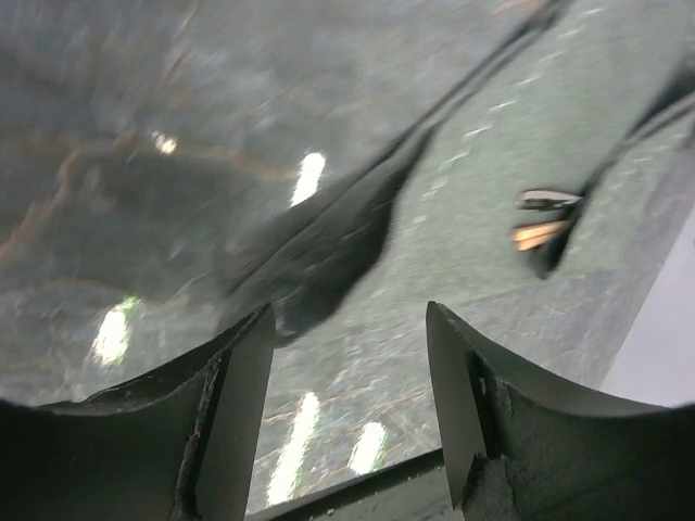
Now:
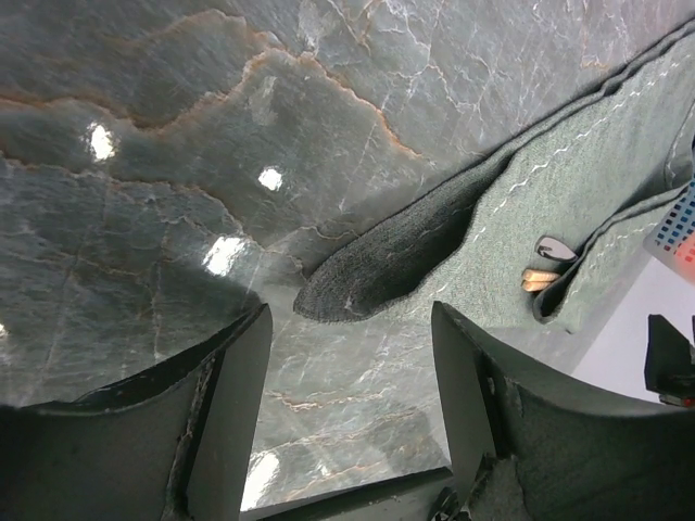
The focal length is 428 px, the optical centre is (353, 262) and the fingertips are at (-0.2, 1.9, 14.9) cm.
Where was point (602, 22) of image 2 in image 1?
out of view
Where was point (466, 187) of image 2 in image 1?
[383, 181]
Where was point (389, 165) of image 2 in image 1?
[272, 193]
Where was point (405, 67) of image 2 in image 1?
[245, 106]
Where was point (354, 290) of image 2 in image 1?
[282, 309]
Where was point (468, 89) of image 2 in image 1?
[338, 95]
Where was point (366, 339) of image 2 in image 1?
[325, 346]
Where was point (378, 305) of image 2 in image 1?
[319, 316]
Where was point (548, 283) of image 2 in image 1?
[552, 234]
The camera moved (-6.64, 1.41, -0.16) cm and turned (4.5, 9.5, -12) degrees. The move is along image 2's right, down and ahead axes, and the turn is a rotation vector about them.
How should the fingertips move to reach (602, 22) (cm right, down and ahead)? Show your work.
In image 1: out of view, so can't triangulate
Depth by eye ≈ 21.8 cm
Right of the camera ≈ 12.9 cm
Down from the camera ≈ -12.4 cm
Offset = (right, down, depth) - fingertips = (12.9, -12.4, 21.8) - (-0.2, 1.9, 14.9) = (13.1, -14.3, 6.9) cm
Between the fingers? no
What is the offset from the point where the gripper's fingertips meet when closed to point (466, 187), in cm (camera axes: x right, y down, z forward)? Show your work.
In image 1: (383, 181)
Lens distortion: small
Without the rotation = (383, 181) rotated by (-4.5, -9.5, 12) degrees = (325, 216)
Disparity in x = 325 - 466 = -141 px
Pixels from centre = 325 - 353 = -28 px
Depth = (focal length * move right - pixels from centre * move ahead) / disparity = (428 * (-6.64) - (-28) * (-0.16)) / (-141) = (-2841.92 - 4.48) / (-141) = -2846.4 / (-141) = 20.2 cm
Right of the camera = (x - centre x) * depth / focal length = (466 - 353) * 20.2 / 428 = 5.3 cm
Down from the camera = (y - centre y) * depth / focal length = (187 - 262) * 20.2 / 428 = -3.5 cm
Offset = (right, down, depth) - fingertips = (5.3, -3.5, 20.2) - (-0.2, 1.9, 14.9) = (5.5, -5.4, 5.3) cm
Between the fingers? no
